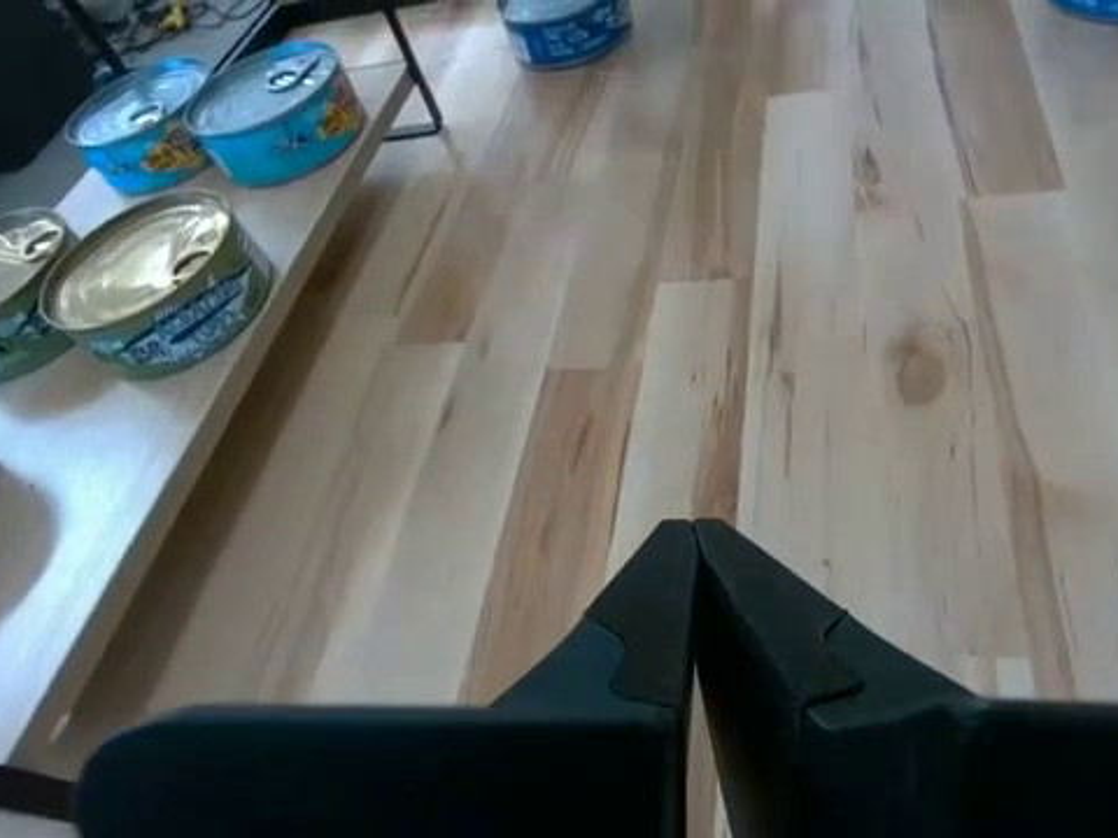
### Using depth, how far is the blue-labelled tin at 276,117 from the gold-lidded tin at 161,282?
Roughly 11.4 cm

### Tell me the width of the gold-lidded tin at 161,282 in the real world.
Roughly 7.6 cm

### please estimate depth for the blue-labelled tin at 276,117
Roughly 36.8 cm

